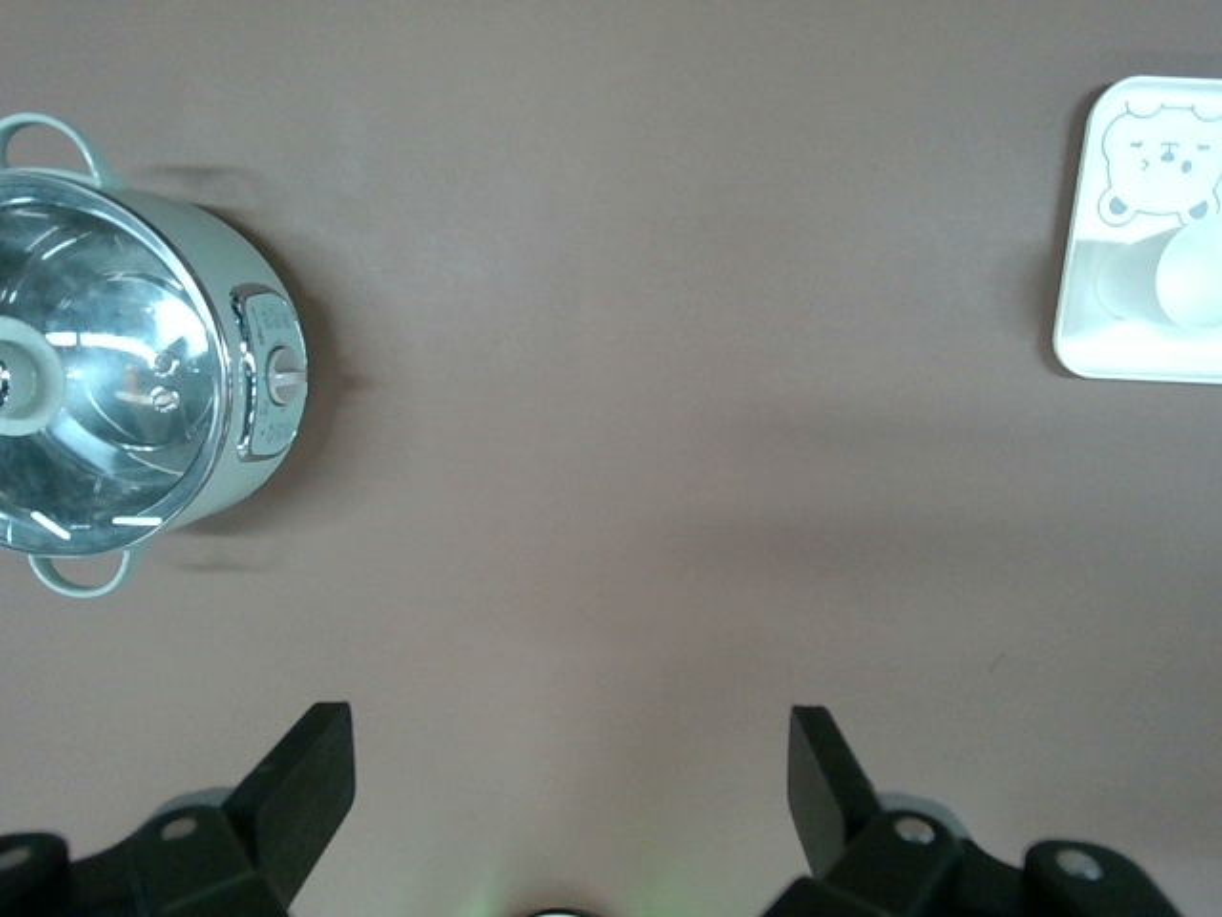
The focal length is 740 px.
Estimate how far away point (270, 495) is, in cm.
61.6
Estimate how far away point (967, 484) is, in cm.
60.9
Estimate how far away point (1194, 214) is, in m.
0.56
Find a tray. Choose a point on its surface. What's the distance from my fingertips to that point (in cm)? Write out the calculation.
Where the fingertips would meet: pixel (570, 746), depth ≈ 16.4 cm
Tray: pixel (1093, 209), depth ≈ 56.4 cm
Ahead = object depth − fingertip depth = 56.4 − 16.4 = 40.0 cm
Right of the fingertips ≈ 37.7 cm
Down from the fingertips ≈ -26.0 cm
Distance = √(ahead² + right² + down²) = √(40.0² + 37.7² + (-26.0)²) = 60.8 cm
